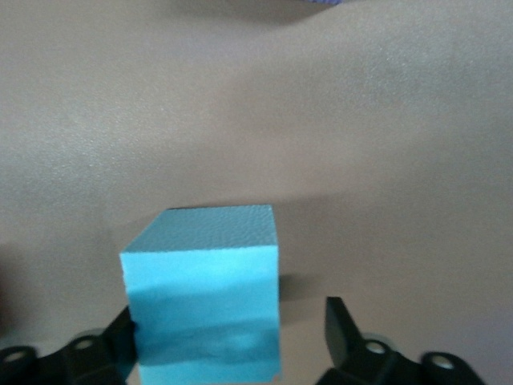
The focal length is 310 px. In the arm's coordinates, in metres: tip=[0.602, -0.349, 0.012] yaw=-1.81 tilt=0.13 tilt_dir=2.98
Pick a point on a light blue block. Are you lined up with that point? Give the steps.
Light blue block: at (200, 269)
Going straight down, the gripper lands at: (239, 313)
Offset right in the image: about -0.011 m
Offset up in the image: about 0.045 m
Image right, in the arm's axes = (cos(yaw), sin(yaw)) = (cos(-1.81), sin(-1.81)) = (-0.237, -0.972)
Image up, in the arm's axes = (-sin(yaw), cos(yaw)) = (0.972, -0.237)
Move = offset right * image right + offset up * image up = -0.011 * (-0.237, -0.972) + 0.045 * (0.972, -0.237) = (0.046, 0.000) m
Goal = tip + move = (0.602, -0.349) + (0.046, 0.000) = (0.648, -0.349) m
Distance to move = sqrt(0.046^2 + 0.000^2) = 0.046 m
Lined up (within 0.02 m)? 0.046 >= 0.02, so no
